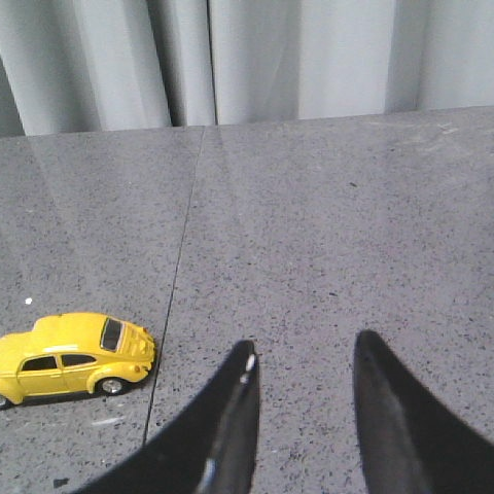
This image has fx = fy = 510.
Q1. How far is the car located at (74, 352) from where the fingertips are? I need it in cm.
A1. 23.0

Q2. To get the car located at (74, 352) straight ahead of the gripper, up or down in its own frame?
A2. down

